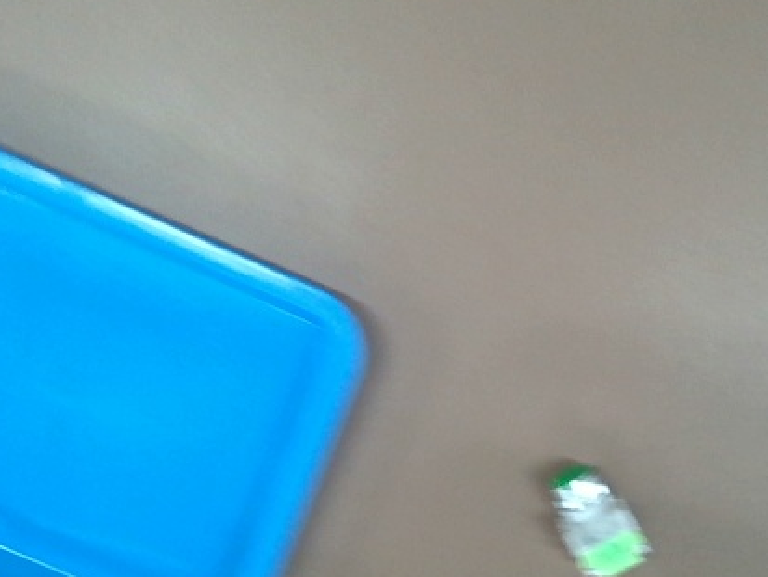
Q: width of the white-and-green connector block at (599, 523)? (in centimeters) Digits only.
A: 4.4
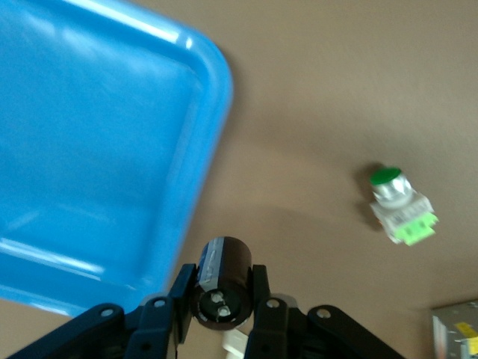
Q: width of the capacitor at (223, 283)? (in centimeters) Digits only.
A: 2.7
